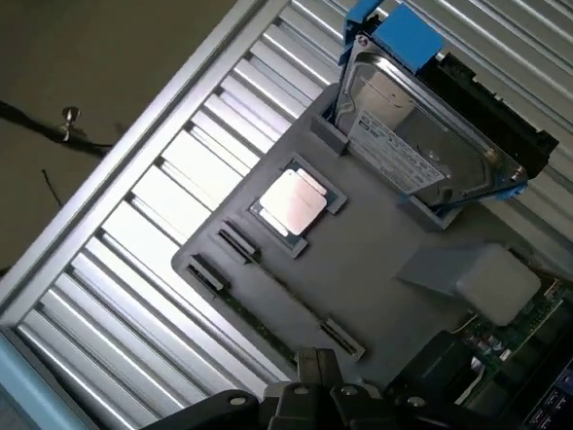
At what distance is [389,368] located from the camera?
0.299 m

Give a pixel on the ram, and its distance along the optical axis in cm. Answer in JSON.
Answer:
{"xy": [257, 318], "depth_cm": 30.6}

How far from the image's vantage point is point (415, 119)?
185mm

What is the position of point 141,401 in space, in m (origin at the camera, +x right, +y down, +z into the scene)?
(-0.120, 0.154, 0.314)

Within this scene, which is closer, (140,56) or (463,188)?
(463,188)

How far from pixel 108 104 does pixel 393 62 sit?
1.323 m

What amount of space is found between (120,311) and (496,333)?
284mm

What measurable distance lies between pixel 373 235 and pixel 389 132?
0.360 feet

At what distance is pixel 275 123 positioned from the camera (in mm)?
326

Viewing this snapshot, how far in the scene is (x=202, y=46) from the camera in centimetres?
33.1

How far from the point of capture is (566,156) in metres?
0.319

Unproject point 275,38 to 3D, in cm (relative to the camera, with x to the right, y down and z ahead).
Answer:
(-0.9, -15.4, 33.3)

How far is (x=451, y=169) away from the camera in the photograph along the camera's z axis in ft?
0.660

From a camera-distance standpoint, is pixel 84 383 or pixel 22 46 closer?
pixel 84 383

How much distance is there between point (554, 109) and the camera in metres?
0.322

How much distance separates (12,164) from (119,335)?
1.252m

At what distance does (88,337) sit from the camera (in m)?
0.318

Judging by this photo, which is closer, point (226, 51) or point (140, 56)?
point (226, 51)
